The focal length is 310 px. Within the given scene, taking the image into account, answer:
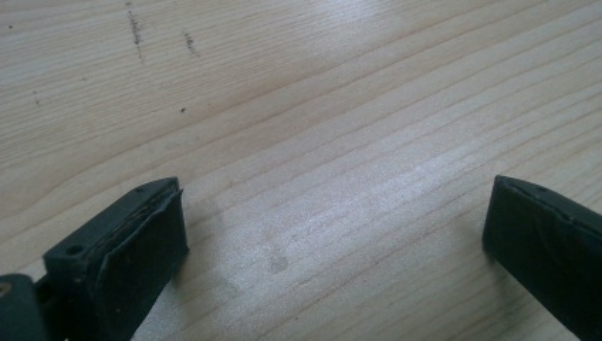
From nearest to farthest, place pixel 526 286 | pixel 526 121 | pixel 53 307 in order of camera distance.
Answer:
pixel 53 307
pixel 526 286
pixel 526 121

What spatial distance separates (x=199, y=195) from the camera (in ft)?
0.347

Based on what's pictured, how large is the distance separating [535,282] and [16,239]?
0.150 metres

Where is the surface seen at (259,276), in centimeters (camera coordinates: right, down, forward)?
(-1.3, 3.3, 9.5)

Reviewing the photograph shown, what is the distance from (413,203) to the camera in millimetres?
104

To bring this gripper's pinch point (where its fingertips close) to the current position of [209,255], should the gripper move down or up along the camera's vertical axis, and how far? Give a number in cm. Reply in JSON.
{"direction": "down", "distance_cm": 1.9}

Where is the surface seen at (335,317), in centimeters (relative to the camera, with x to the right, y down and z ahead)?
(1.0, 4.3, 9.0)

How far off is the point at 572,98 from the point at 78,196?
0.191 meters

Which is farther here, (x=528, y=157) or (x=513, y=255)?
(x=528, y=157)

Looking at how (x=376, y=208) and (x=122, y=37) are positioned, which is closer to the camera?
(x=376, y=208)

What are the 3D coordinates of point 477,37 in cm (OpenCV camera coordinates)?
(7.9, -6.0, 13.7)

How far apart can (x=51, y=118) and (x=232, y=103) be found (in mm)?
70

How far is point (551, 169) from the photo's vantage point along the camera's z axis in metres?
0.110

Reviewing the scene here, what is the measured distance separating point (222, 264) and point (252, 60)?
0.276ft

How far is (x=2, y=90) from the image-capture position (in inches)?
4.93

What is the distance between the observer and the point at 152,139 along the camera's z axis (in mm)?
115

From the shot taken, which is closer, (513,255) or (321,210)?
(513,255)

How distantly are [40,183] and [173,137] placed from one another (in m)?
0.048

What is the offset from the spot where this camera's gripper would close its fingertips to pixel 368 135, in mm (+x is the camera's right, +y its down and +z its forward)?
(15, -21, 2)

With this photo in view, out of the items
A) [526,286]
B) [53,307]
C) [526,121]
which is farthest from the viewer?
[526,121]

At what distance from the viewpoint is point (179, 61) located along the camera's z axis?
0.430 ft

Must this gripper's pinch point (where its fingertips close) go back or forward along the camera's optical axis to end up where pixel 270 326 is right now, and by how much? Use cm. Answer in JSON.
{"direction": "back", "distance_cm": 2.4}

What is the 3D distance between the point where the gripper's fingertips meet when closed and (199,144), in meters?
0.050

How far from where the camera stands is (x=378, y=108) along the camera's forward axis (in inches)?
4.74

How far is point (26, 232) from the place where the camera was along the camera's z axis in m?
0.101

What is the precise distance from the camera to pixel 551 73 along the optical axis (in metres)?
0.128

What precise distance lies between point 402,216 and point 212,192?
6.5cm
